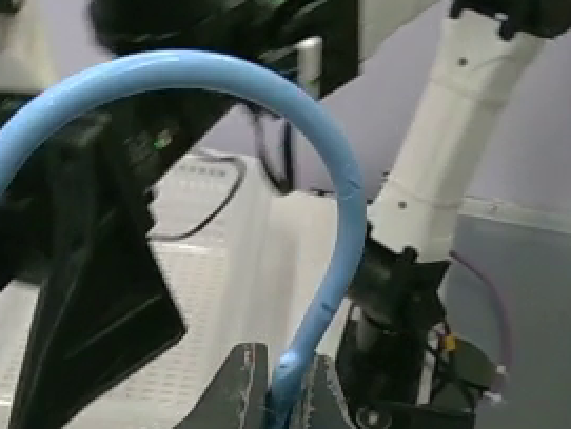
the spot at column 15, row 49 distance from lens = 32.5 centimeters
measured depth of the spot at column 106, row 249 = 31.4 centimeters
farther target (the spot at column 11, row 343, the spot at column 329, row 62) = The spot at column 11, row 343
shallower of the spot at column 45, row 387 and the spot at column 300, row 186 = The spot at column 45, row 387
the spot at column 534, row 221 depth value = 96.6 centimeters
